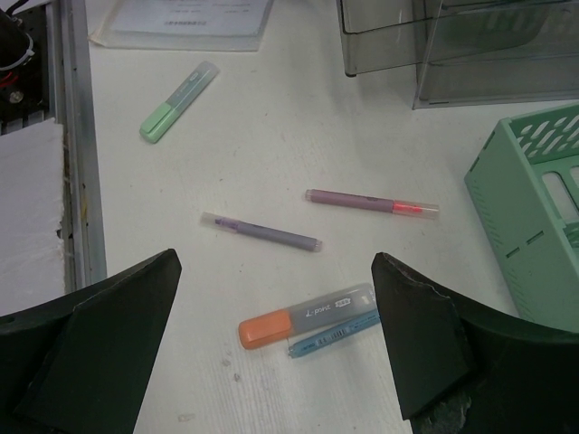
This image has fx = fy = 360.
| finger-to-blue pen @ (360, 323) gap | 16.4 centimetres. |
| required lateral move for the purple pen @ (226, 223) | Left. |
| the green highlighter @ (169, 110) lateral displacement relative to the gripper | 13.0 centimetres left. |
| the purple pen @ (226, 223) distance along gripper axis | 13.3 centimetres. |
| jaw tips to the green highlighter @ (169, 110) forward along the tool axis | 26.5 centimetres. |
| end effector to the orange-capped highlighter @ (342, 305) axial | 5.0 centimetres. |
| required lateral move for the orange-capped highlighter @ (342, 305) | Right. |
